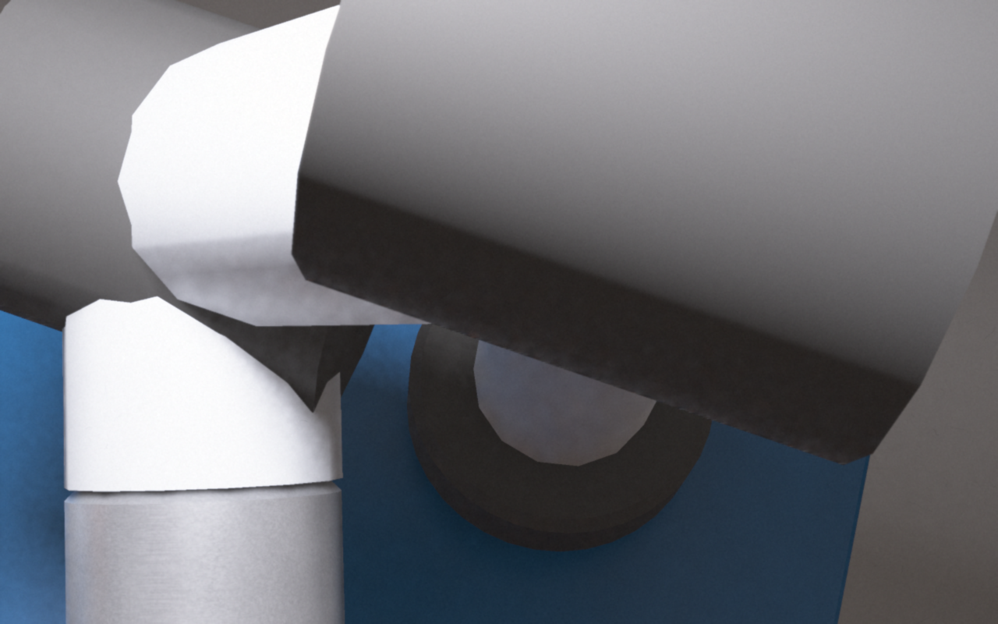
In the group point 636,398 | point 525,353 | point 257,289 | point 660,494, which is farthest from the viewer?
point 660,494

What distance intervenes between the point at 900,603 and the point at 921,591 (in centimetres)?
2.4

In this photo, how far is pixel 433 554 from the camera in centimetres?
56.4

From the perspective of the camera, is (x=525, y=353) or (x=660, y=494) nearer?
(x=525, y=353)

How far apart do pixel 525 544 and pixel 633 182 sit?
0.366m

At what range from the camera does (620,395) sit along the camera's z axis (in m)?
0.479

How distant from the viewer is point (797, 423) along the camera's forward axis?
229 mm

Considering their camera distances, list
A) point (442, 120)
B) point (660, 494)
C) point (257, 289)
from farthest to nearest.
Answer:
point (660, 494), point (257, 289), point (442, 120)

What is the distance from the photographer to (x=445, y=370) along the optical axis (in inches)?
21.81

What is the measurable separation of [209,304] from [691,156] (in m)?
0.157

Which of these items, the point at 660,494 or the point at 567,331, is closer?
the point at 567,331

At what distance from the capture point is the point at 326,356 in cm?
34.7

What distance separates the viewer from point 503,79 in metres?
0.208

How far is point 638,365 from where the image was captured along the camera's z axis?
23.0 centimetres

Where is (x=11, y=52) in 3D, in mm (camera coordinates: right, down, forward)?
(-107, -57, 339)

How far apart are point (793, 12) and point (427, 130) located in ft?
0.171

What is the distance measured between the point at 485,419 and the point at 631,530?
0.226 feet

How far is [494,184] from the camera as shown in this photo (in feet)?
0.699

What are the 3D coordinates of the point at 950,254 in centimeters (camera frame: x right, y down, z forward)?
(6.0, -0.8, 20.5)

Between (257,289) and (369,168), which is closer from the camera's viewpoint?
(369,168)

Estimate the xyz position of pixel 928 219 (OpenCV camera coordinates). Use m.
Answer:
(0.057, -0.012, 0.205)

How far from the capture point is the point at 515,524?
0.539 m

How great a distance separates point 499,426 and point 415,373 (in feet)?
0.127
